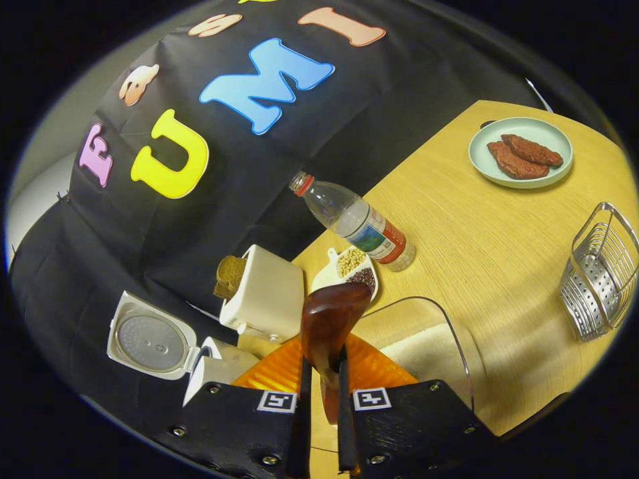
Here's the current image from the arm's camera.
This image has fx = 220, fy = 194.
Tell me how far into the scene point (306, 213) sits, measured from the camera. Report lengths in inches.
Depth: 28.9 inches.

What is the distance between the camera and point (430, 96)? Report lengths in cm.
Its depth is about 43.6 centimeters.

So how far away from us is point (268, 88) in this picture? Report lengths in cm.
46.7 centimeters or so.

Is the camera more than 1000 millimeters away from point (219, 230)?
Nope.

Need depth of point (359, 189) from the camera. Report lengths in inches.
Depth: 26.6 inches.

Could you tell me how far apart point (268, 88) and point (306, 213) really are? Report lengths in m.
Somewhere around 0.499 meters.

